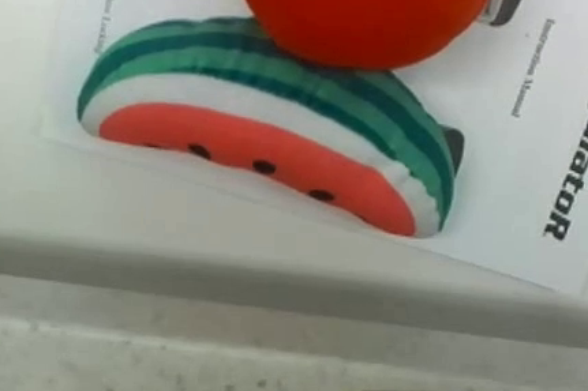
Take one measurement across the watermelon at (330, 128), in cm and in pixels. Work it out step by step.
Real size ≈ 12.5 cm
Edge pixels: (103, 54), (455, 170)
Size in the image = √((455 - 103)² + (170 - 54)²) = 371 px
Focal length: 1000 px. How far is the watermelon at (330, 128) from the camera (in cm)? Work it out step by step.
Distance from the camera = focal length × real size / size in the image = 1000 × 12.5 / 371 = 33.7 cm
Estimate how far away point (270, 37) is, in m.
0.319
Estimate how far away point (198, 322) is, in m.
0.252
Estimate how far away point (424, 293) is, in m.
0.388
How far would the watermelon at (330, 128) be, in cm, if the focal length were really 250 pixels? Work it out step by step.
Distance from the camera = focal length × real size / size in the image = 250 × 12.5 / 371 = 8.4 cm
